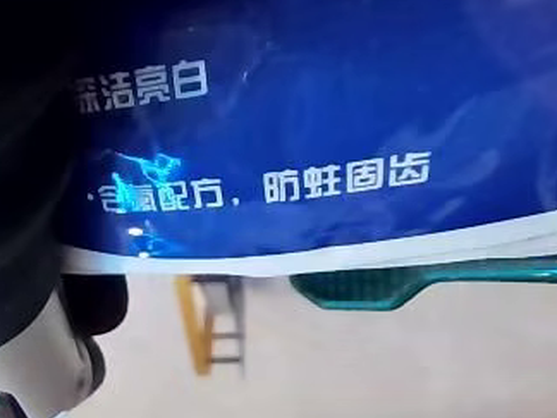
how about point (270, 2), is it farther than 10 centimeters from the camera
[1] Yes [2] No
2
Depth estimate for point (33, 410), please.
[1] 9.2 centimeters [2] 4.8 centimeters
1
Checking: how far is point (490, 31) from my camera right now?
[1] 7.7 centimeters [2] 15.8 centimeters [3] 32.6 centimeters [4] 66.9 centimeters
1
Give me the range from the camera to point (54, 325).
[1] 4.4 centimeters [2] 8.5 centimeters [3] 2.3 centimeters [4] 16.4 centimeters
2
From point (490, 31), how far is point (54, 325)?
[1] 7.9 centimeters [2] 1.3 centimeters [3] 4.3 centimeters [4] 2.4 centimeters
1
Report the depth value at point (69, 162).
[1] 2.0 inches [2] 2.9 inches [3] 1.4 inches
2
